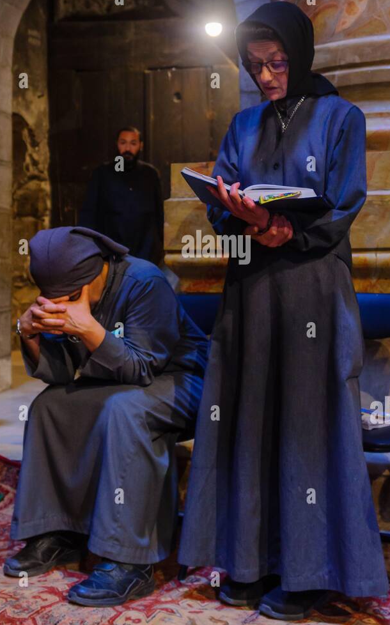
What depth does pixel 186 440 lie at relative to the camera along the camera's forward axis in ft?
9.44

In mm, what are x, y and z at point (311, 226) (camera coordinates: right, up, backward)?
(326, 242, -2177)

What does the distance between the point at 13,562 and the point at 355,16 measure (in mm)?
2650

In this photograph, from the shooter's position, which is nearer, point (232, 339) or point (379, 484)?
point (232, 339)

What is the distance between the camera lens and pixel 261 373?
7.54 ft

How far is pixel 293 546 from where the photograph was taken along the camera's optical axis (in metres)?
2.22

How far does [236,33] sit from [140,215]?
2.92 metres

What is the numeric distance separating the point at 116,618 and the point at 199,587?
352mm

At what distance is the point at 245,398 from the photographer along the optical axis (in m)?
2.30

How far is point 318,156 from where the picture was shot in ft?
7.50

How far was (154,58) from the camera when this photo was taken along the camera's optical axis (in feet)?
24.0

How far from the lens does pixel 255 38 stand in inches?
89.7

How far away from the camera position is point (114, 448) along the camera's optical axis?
2453mm

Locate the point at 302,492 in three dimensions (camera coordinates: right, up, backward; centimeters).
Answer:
(31, -51, -224)

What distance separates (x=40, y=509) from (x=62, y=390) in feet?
1.31

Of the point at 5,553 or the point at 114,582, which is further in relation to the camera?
the point at 5,553

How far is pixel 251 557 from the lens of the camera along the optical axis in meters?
2.29

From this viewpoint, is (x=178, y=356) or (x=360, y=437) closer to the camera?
(x=360, y=437)

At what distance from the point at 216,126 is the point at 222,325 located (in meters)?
5.08

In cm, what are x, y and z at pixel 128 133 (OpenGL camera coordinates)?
(-45, 121, -522)

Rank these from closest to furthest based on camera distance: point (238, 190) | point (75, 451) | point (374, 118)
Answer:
1. point (238, 190)
2. point (75, 451)
3. point (374, 118)

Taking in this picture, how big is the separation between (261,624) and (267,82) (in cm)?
158

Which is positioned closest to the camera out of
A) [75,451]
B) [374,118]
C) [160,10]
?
[75,451]
